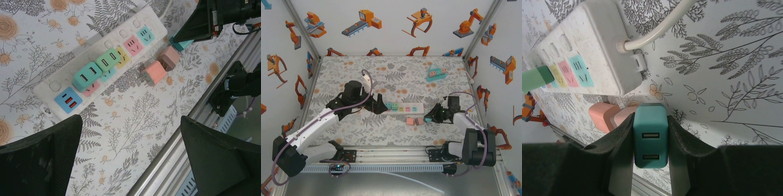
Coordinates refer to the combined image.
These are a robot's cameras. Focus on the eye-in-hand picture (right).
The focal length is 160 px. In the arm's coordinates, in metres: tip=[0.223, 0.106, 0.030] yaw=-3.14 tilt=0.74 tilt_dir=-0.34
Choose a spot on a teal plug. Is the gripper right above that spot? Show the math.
Teal plug: pixel (649, 141)
Going straight down, the gripper lands at: (663, 108)
Error right in the picture ≈ 0.021 m (as if seen from straight overhead; perspective puts the point's pixel left of the landing spot)
Error up in the picture ≈ 0.010 m (as if seen from straight overhead; perspective puts the point's pixel below the landing spot)
Picture right, in the arm's axes = (cos(yaw), sin(yaw)) = (cos(-3.14), sin(-3.14)) = (-1.000, -0.002)
Picture up, in the arm's axes = (-sin(yaw), cos(yaw)) = (0.002, -1.000)
Move = error right × picture right + error up × picture up = 0.021 × (-1.000, -0.002) + 0.010 × (0.002, -1.000) = (-0.021, -0.010) m
Target = tip + move = (0.223, 0.106) + (-0.021, -0.010) = (0.202, 0.096) m
Length of the move = √((-0.021)² + (-0.010)²) = 0.023 m
Lined up (within 0.02 m)? 0.023 ≥ 0.02, so no
